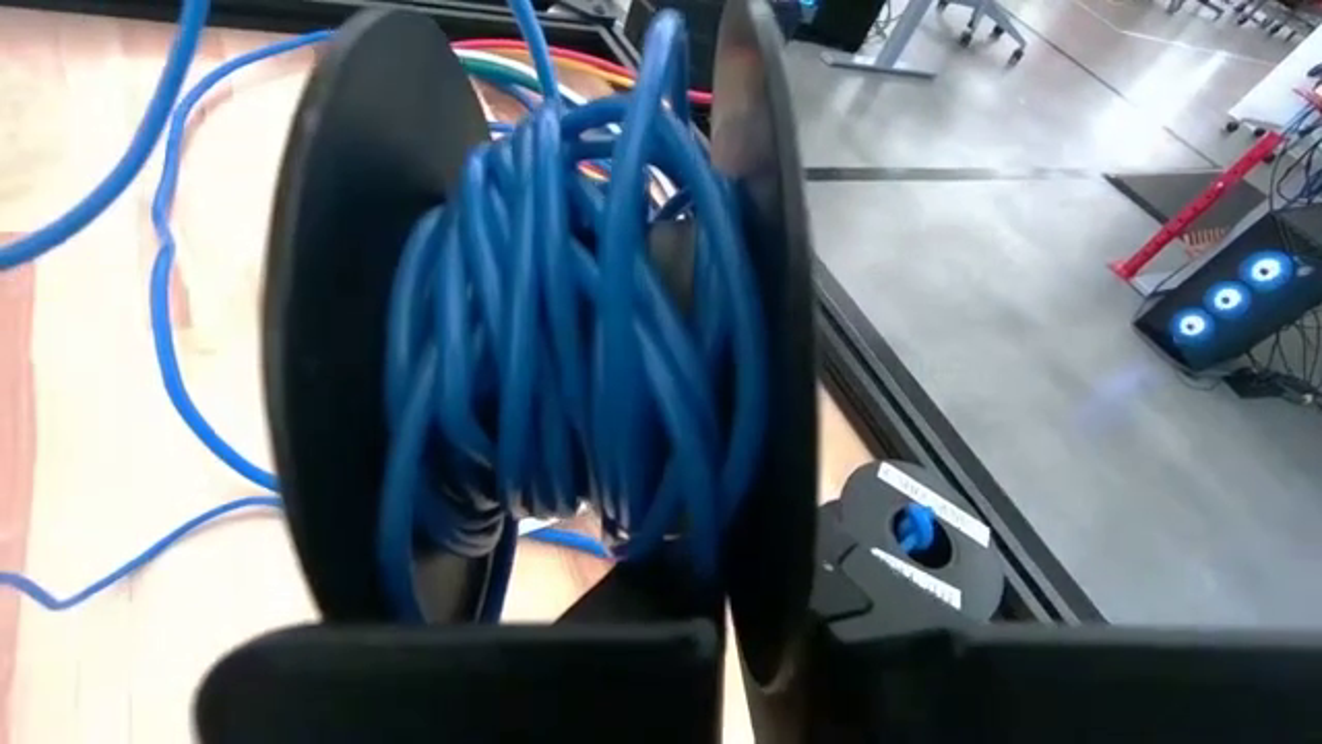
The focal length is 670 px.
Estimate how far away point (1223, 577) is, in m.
1.598
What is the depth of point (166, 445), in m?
0.215
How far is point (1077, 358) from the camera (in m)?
2.001
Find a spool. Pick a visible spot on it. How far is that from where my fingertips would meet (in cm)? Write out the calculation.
Where the fingertips would meet: pixel (723, 479), depth: about 10.9 cm
Spool: pixel (889, 486), depth: about 25.8 cm
Ahead = object depth - fingertip depth = 25.8 - 10.9 = 14.9 cm
Right of the fingertips: about 7.9 cm
Down from the fingertips: about 2.8 cm
Straight-line distance = sqrt(ahead^2 + right^2 + down^2) = sqrt(14.9^2 + 7.9^2 + 2.8^2) = 17.1 cm
